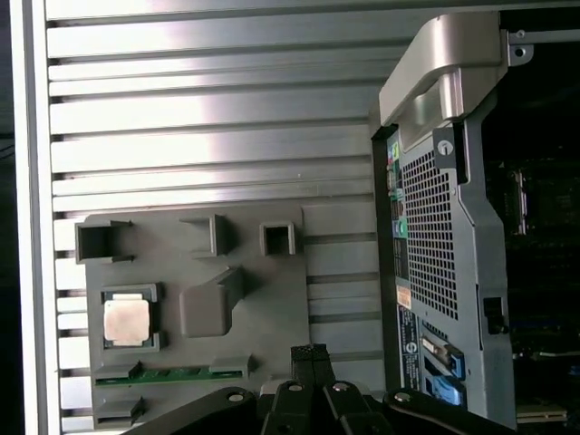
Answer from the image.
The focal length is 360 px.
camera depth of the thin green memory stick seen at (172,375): 336 mm
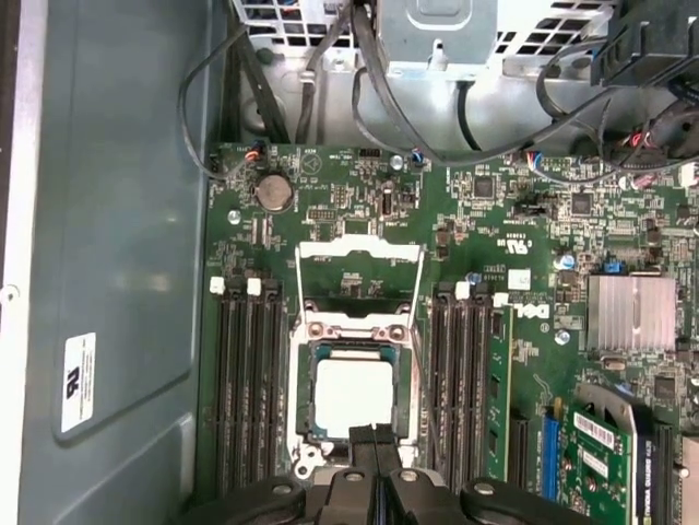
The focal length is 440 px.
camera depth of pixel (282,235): 255 mm
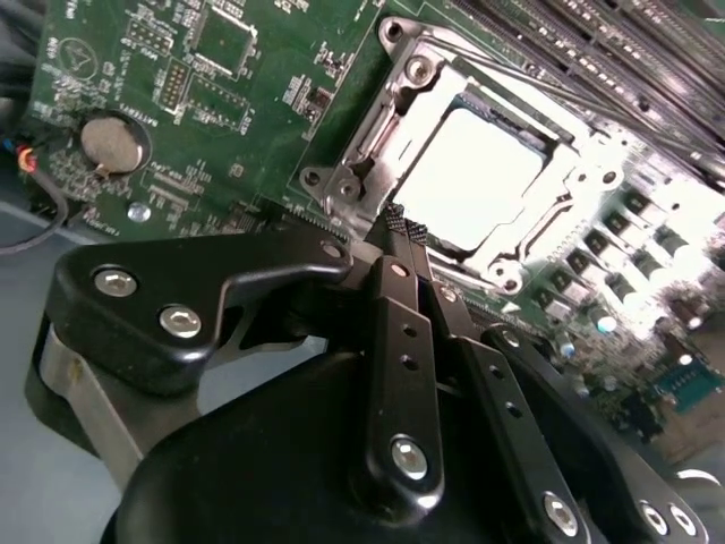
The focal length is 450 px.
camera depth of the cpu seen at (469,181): 158 mm
